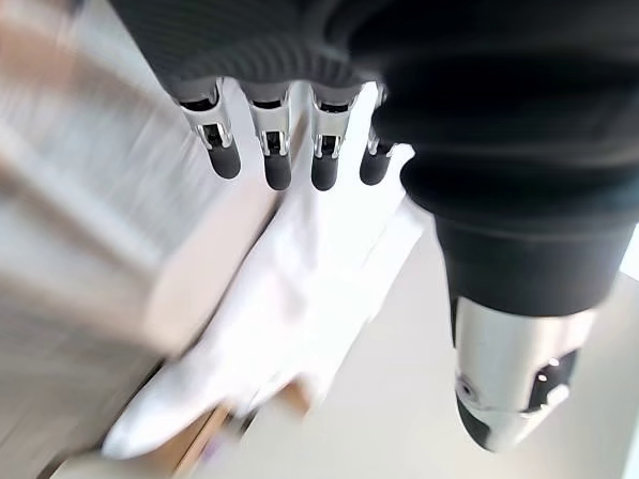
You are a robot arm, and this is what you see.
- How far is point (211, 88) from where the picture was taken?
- Roughly 110 mm.
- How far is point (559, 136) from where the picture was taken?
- Roughly 50 mm.
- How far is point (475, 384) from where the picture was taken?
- Roughly 89 mm.
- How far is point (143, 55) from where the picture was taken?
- Roughly 79 mm.
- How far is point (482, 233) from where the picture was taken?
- Roughly 65 mm.
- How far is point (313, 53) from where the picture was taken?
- Roughly 69 mm.
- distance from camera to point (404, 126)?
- That's 64 mm.
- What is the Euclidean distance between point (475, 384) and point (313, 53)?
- They're about 90 mm apart.
